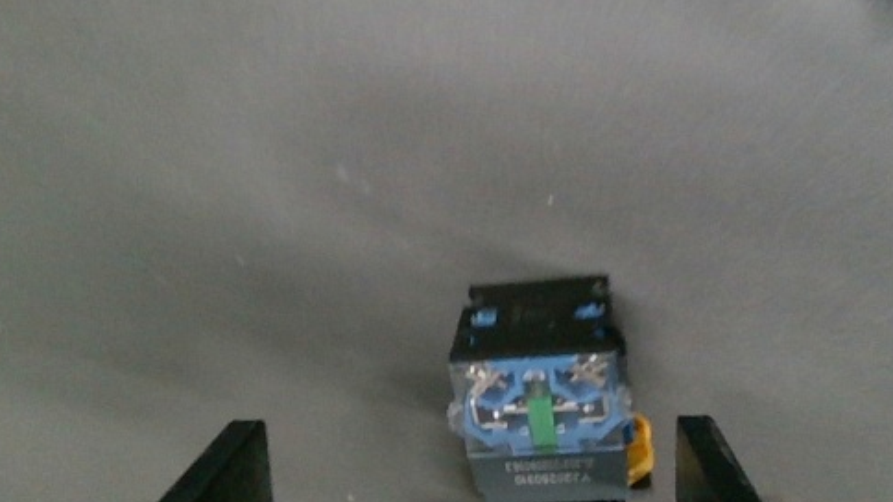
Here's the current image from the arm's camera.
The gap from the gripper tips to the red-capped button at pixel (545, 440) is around 3.5 cm.
